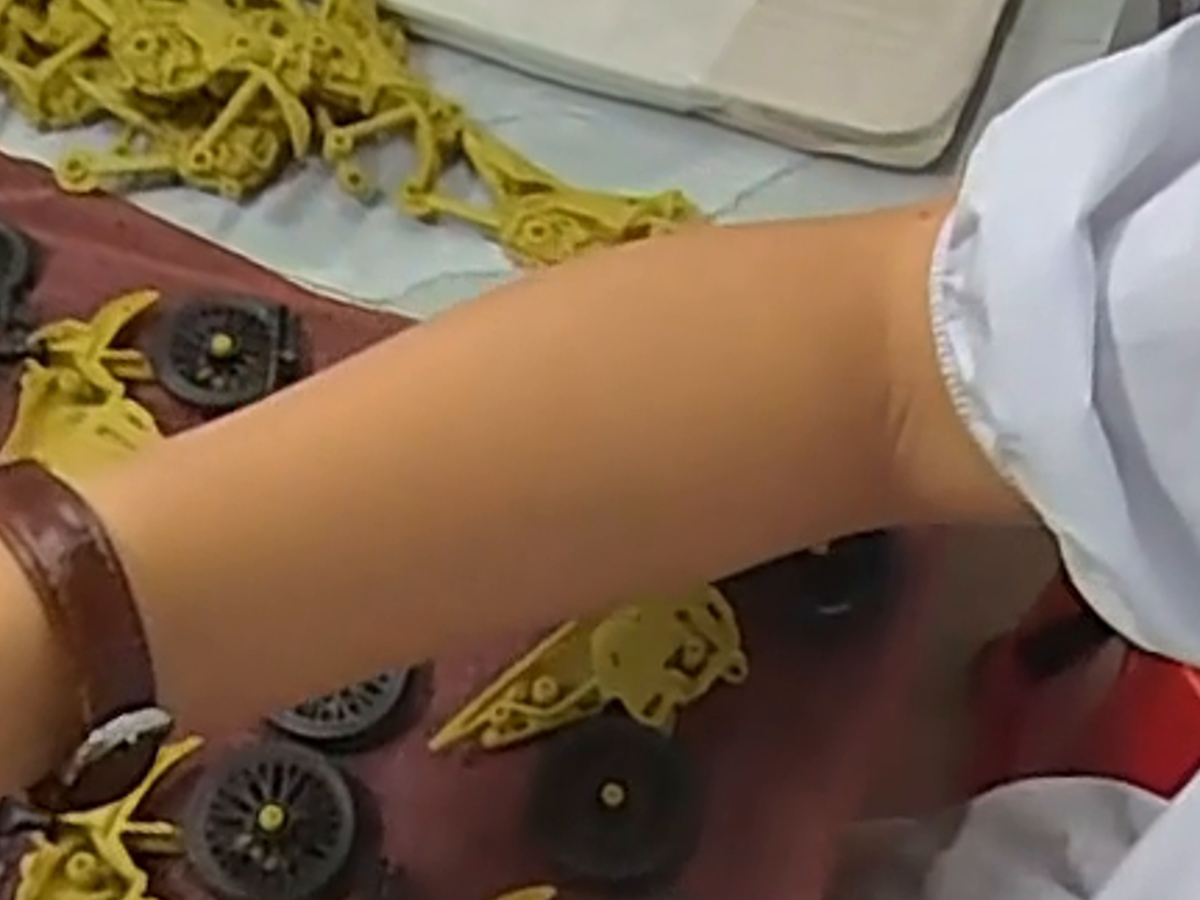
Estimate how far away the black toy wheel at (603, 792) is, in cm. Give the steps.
Edge pixels: (615, 714), (615, 889)
Physical span ~ 4.0 cm
Span in the image = 889 - 714 = 175 px
Focal length ~ 1620 px
Distance = focal length * physical span / span in the image = 1620 * 4.0 / 175 = 37.0 cm
